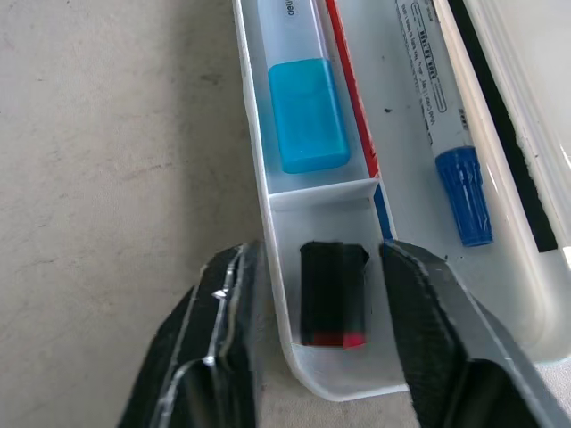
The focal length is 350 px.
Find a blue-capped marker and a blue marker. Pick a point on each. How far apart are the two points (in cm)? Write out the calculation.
Blue-capped marker: pixel (433, 73), depth ≈ 12.5 cm
Blue marker: pixel (310, 125), depth ≈ 11.7 cm
Difference across the image ≈ 5.0 cm
Depth difference = 12.5 − 11.7 = 0.8 cm
Straight-line distance = √(difference across the image² + depth difference²) = √(5.0² + 0.8²) = 5.1 cm
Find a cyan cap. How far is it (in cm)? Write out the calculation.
Location: (457, 164)
Edges: (453, 149), (480, 245)
Span in the image = √((480 − 453)² + (245 − 149)²) = 100 px
True span ≈ 3.1 cm
Distance from the camera = focal length × true span ÷ span in the image = 350 × 3.1 ÷ 100 = 10.8 cm
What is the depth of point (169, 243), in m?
0.121
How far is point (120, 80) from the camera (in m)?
0.143
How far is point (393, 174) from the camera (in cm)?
12.3
